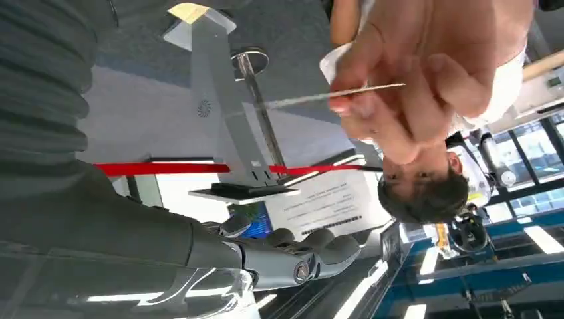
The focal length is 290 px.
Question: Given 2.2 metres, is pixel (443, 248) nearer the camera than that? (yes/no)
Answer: Yes.

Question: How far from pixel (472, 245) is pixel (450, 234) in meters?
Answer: 0.15 metres.

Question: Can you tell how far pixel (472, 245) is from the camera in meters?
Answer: 1.77 metres.

